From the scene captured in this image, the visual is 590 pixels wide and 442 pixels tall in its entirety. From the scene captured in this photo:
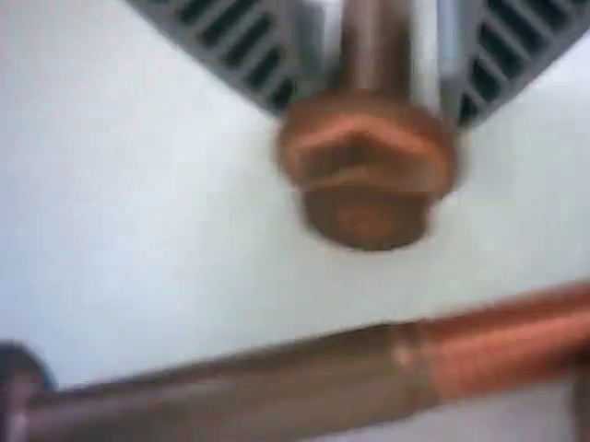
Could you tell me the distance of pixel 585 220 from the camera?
114mm

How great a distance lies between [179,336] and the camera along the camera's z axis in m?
0.14

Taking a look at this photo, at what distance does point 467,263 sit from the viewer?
123 millimetres

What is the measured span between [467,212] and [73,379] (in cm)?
14.5

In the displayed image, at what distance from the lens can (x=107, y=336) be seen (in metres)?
0.14

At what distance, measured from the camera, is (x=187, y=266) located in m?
0.13

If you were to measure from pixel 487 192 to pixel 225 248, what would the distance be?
2.91 inches

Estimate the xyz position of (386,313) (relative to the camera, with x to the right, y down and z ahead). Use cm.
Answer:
(3.2, 3.1, 13.2)

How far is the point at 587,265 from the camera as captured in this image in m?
0.12

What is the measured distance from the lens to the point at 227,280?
12.9 cm

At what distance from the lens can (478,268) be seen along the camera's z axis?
0.404ft

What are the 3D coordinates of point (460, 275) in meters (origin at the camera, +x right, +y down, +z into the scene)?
(0.052, 0.018, 0.125)

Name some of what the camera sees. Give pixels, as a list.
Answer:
- copper-coloured metal hex bolt (368,176)

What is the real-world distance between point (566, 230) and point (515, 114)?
0.126ft

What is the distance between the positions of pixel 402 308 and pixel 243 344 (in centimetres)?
5.3
